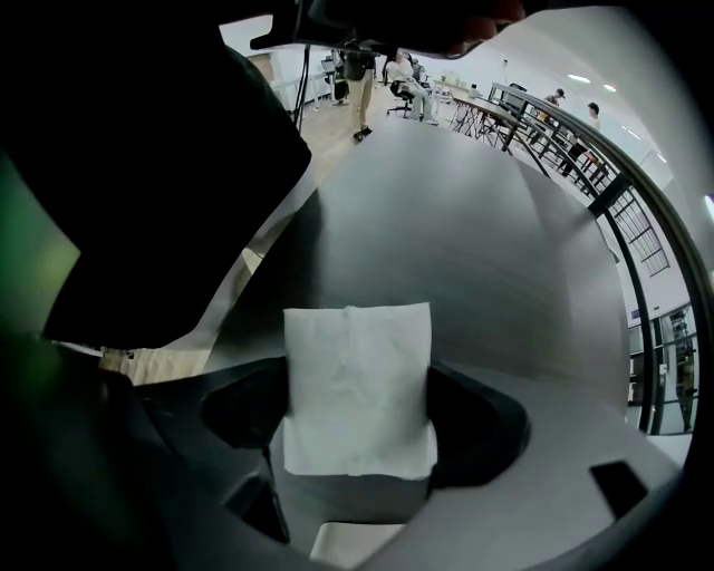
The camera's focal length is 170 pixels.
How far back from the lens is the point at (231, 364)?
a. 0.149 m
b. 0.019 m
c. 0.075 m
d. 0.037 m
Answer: a.
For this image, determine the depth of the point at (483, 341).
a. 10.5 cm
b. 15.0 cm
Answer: b.
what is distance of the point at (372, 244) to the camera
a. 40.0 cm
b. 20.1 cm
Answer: b.
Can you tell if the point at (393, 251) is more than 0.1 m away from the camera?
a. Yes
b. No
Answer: a.
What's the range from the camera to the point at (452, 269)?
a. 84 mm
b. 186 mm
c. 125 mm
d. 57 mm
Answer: b.
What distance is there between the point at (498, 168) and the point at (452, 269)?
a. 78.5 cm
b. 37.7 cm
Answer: b.
